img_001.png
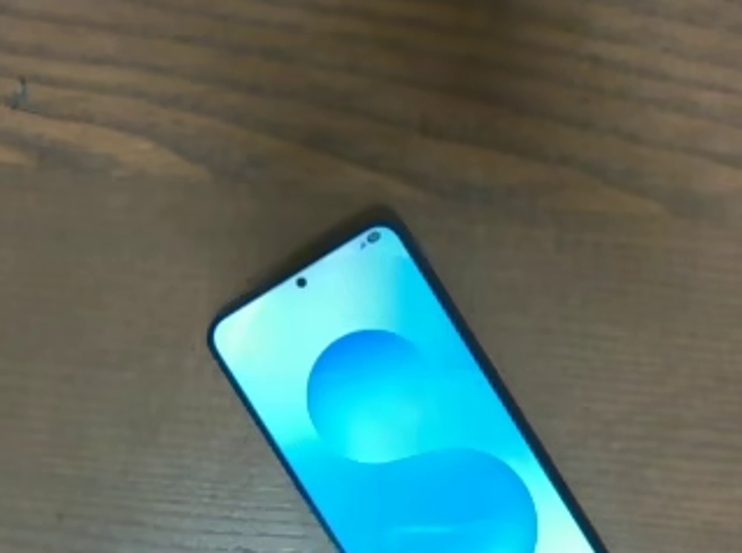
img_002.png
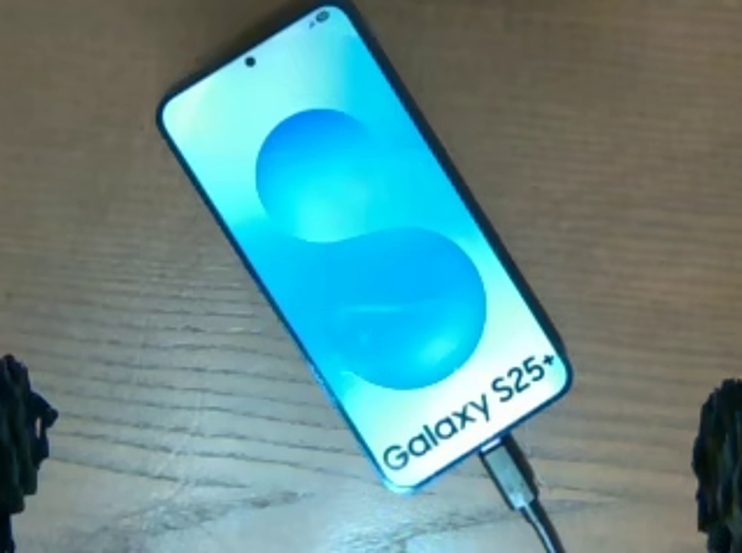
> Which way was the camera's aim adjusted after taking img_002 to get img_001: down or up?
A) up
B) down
A)
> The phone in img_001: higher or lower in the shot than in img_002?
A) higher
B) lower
B)
